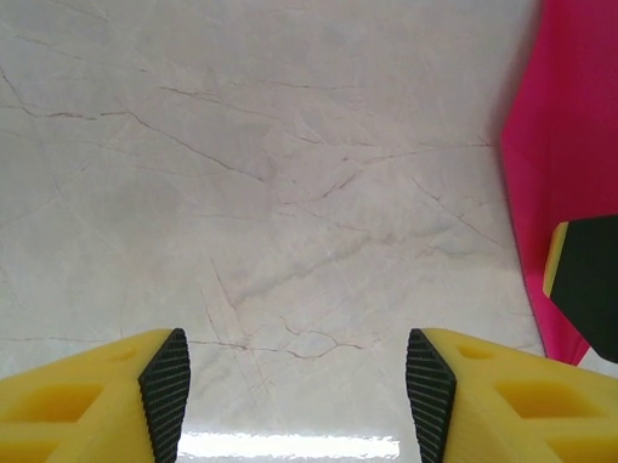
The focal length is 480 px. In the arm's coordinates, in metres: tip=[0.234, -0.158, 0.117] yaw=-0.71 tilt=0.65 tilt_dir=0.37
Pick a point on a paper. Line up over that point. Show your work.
Paper: at (597, 119)
Going straight down, the gripper lands at: (207, 289)
Gap right in the image: about 0.207 m
Gap up in the image: about 0.080 m
Image right, in the arm's axes = (cos(yaw), sin(yaw)) = (cos(-0.71), sin(-0.71)) = (0.758, -0.652)
Image up, in the arm's axes = (-sin(yaw), cos(yaw)) = (0.652, 0.758)
Move = gap right * image right + gap up * image up = 0.207 * (0.758, -0.652) + 0.080 * (0.652, 0.758) = (0.209, -0.074) m
Target = tip + move = (0.234, -0.158) + (0.209, -0.074) = (0.443, -0.232) m
Distance to move = sqrt(0.209^2 + (-0.074)^2) = 0.222 m
Lined up before moving (within 0.02 m)? 0.222 >= 0.02, so no
